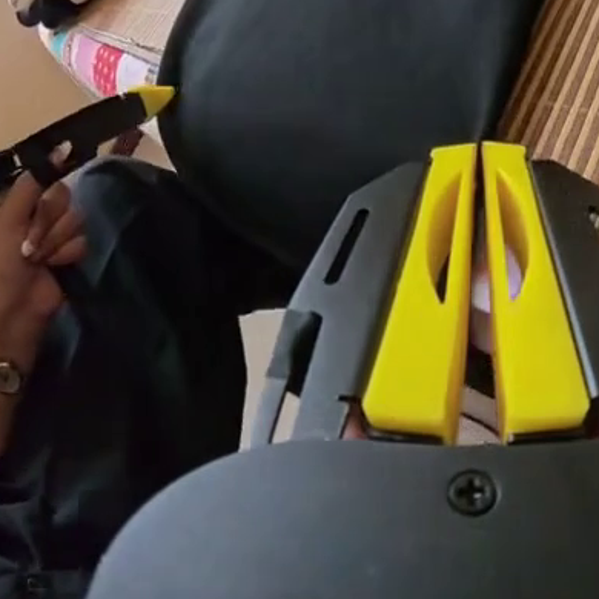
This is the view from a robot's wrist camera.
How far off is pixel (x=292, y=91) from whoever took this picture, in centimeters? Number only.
19.1
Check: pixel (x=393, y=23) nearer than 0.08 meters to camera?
no
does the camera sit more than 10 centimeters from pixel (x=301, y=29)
yes
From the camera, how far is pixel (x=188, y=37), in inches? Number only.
10.4
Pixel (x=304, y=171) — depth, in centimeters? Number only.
19.0
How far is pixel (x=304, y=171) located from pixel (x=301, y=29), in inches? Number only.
3.1
